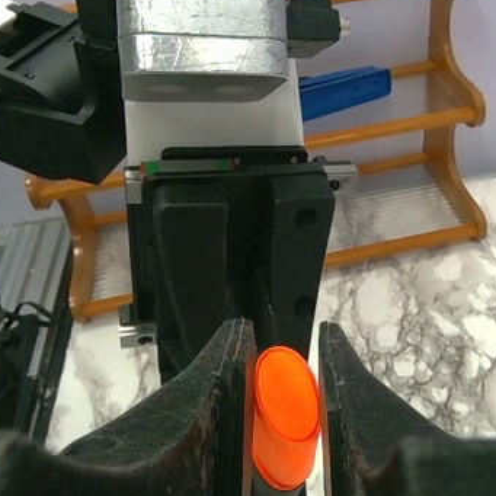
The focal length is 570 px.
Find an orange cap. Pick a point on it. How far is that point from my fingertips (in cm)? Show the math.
Where the fingertips would meet: at (286, 336), depth ≈ 14.9 cm
Orange cap: at (285, 428), depth ≈ 13.1 cm
Forward = object depth - fingertip depth = 13.1 - 14.9 = -1.8 cm
Right of the fingertips ≈ 0.1 cm
Down from the fingertips ≈ 1.9 cm
Total distance = sqrt(forward^2 + right^2 + down^2) = sqrt((-1.8)^2 + 0.1^2 + 1.9^2) = 2.6 cm
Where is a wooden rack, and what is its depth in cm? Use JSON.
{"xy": [454, 101], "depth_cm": 66.0}
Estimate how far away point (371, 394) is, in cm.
9.3
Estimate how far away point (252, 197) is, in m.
0.187
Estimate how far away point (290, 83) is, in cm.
18.6
